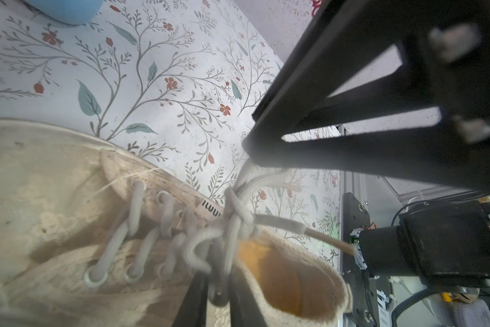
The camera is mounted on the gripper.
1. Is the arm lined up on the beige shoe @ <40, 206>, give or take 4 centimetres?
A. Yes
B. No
B
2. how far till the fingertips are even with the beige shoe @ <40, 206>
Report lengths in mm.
8 millimetres
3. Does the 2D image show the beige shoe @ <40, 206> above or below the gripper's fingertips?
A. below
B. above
B
